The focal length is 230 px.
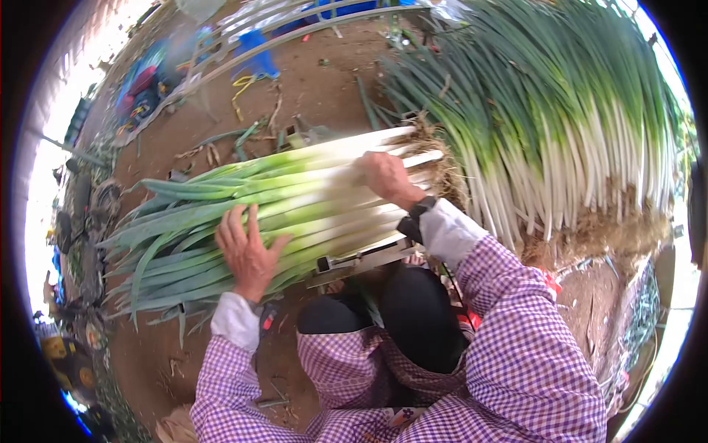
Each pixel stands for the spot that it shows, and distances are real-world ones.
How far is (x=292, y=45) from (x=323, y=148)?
3.659 ft

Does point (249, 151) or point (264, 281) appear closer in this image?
point (264, 281)

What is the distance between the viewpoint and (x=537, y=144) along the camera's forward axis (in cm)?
57.9

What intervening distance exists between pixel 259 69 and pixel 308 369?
1.378m

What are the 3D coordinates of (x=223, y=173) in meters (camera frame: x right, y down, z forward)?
(-0.326, -0.095, 0.461)

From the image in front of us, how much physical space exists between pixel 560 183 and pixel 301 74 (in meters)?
1.267

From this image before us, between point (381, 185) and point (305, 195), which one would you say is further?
point (305, 195)

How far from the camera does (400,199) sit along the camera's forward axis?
1.243 ft

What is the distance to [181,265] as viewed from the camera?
0.374 m

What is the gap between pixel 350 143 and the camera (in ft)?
1.697

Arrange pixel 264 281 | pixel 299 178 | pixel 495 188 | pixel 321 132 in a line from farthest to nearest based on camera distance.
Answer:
pixel 321 132 → pixel 495 188 → pixel 299 178 → pixel 264 281

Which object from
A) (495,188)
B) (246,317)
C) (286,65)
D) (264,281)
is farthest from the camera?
(286,65)

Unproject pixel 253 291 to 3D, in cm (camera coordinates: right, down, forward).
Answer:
(-18.9, 13.7, 35.2)

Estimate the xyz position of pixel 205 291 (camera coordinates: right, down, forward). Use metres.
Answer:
(-0.326, 0.163, 0.372)

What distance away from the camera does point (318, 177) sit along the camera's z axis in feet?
1.454

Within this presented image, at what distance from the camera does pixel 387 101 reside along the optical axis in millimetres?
907

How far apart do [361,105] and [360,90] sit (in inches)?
3.51

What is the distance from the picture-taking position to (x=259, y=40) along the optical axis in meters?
0.847

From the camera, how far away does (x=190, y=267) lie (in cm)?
37.4

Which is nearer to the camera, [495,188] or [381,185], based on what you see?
[381,185]

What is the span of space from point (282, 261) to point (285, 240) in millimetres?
47

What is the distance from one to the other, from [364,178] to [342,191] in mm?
52

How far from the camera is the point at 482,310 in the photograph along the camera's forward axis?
0.298 m
